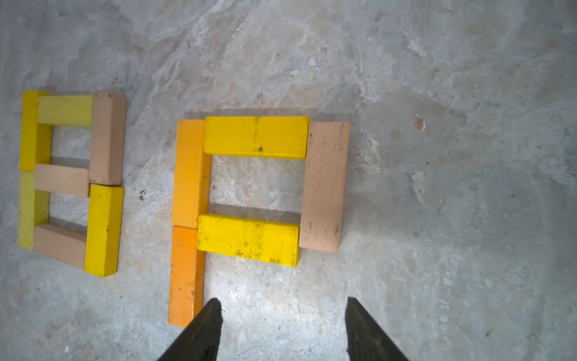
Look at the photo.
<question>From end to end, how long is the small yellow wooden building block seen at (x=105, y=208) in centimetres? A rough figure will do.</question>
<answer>9 centimetres</answer>
